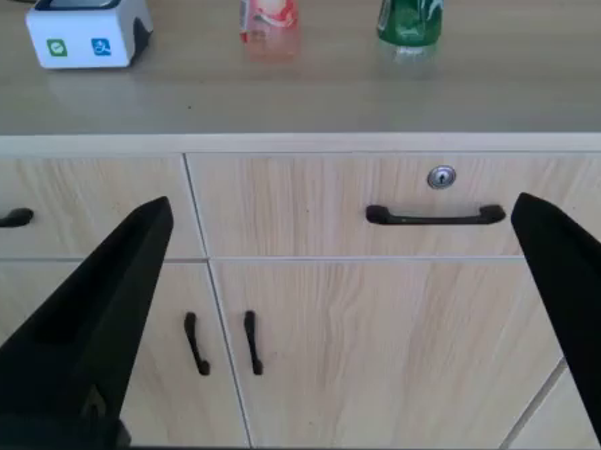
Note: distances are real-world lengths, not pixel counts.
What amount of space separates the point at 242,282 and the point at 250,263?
0.094 feet

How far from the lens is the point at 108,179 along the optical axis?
1.196 ft

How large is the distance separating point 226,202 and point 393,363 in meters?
0.317

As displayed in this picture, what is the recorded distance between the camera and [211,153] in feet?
1.150

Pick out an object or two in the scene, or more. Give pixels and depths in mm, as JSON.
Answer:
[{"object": "cabinet fronts", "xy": [424, 349], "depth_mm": 536}]

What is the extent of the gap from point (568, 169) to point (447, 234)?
0.115 metres

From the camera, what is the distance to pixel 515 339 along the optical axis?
53.4 centimetres

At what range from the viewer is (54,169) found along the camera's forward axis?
36.0 cm

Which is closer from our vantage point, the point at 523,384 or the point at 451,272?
the point at 451,272

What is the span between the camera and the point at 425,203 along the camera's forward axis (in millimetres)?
384

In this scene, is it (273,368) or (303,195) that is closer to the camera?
(303,195)

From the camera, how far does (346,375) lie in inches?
22.24

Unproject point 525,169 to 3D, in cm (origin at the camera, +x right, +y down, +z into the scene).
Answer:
(19.1, -4.7, 37.0)

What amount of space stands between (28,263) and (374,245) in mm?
331

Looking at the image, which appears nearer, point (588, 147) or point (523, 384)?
point (588, 147)

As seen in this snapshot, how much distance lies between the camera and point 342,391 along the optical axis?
59.3cm

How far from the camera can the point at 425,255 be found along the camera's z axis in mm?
429

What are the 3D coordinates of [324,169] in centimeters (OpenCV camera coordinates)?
(2.0, -4.4, 35.9)
